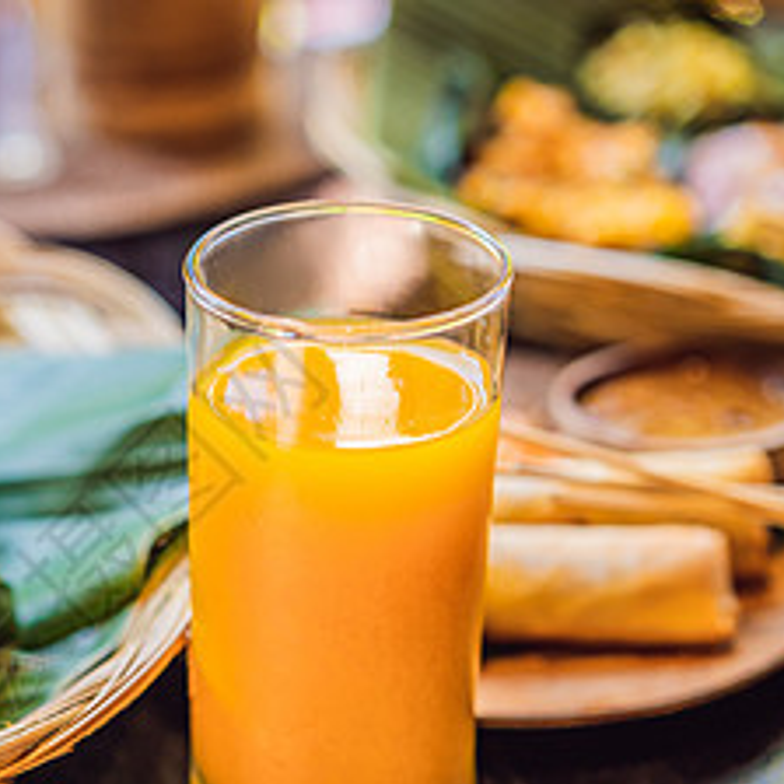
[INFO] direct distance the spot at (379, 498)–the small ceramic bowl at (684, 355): 249mm
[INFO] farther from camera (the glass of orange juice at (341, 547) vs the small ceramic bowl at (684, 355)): the small ceramic bowl
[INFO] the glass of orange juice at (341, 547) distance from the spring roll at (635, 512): 148mm
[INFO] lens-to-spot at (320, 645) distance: 524mm
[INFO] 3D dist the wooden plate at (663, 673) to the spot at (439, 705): 87mm
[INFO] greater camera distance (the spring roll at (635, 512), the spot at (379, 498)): the spring roll at (635, 512)
